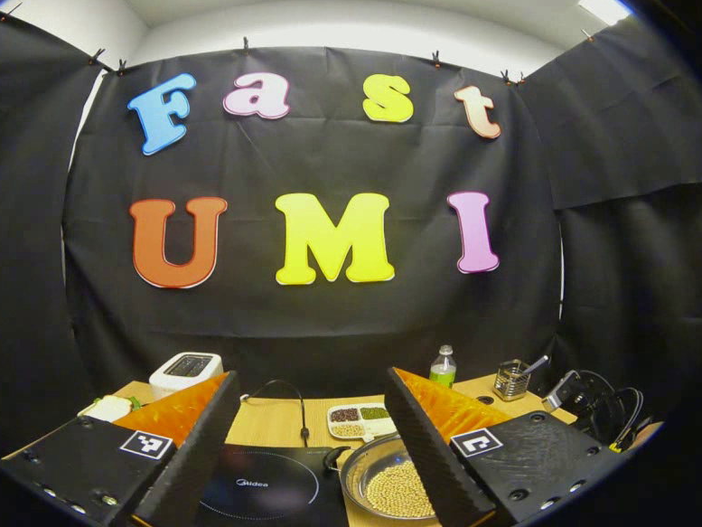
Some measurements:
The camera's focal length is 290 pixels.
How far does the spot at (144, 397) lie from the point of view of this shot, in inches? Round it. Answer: 21 inches.
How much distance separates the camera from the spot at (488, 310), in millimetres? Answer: 828 millimetres.
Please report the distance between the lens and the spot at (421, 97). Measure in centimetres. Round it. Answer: 88 centimetres.
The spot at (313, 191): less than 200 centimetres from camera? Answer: Yes.
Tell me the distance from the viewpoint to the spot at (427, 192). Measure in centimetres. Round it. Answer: 85 centimetres.
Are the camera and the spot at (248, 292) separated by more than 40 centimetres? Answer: Yes.
